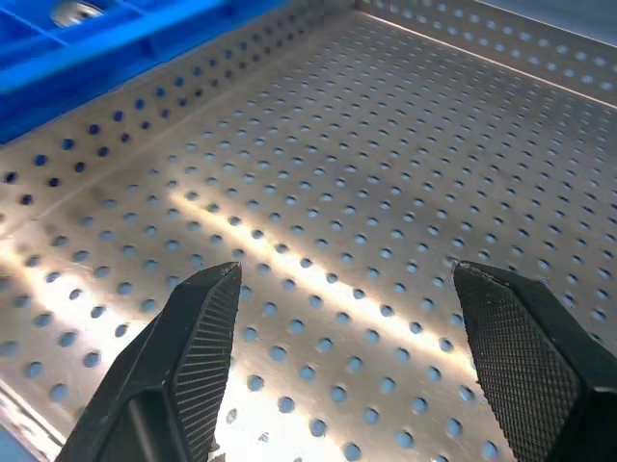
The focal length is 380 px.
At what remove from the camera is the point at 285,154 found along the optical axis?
25.4 centimetres

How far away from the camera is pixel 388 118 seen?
0.950 ft

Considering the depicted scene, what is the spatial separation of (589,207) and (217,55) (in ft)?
0.886

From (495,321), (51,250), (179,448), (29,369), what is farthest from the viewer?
(51,250)

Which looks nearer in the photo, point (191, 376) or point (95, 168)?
point (191, 376)

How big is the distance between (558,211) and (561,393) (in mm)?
227

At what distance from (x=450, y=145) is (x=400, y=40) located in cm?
15.3

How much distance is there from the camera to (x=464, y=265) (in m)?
0.099

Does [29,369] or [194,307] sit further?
[29,369]

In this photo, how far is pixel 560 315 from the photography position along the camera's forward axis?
2.74 inches

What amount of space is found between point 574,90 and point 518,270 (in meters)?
0.231

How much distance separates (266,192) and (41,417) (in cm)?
15.1

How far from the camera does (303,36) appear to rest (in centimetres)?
33.6

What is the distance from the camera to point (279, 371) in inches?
6.63

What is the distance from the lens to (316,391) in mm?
165

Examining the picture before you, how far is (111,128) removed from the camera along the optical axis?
217mm

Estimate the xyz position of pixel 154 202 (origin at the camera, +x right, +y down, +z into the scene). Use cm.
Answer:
(-8.7, -1.5, 21.8)

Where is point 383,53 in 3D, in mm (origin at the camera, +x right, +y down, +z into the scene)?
(71, -161, 349)

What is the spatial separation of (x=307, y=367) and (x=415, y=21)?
1.168 feet

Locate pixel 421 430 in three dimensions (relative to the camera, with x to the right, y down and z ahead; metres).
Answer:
(0.049, 0.086, 0.159)

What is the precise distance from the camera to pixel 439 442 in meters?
0.157

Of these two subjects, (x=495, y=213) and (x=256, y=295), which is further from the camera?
(x=495, y=213)

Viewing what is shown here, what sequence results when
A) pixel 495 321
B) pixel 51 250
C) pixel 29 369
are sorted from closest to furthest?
pixel 495 321, pixel 29 369, pixel 51 250
